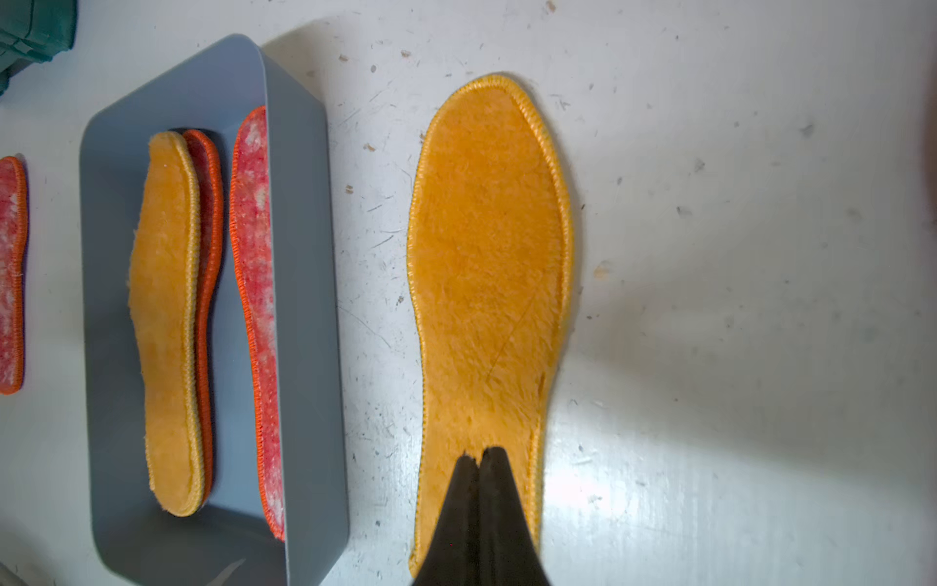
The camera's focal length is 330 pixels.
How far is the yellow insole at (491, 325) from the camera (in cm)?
15.3
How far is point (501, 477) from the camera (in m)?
0.083
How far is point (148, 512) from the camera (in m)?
0.229
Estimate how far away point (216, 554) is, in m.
0.203
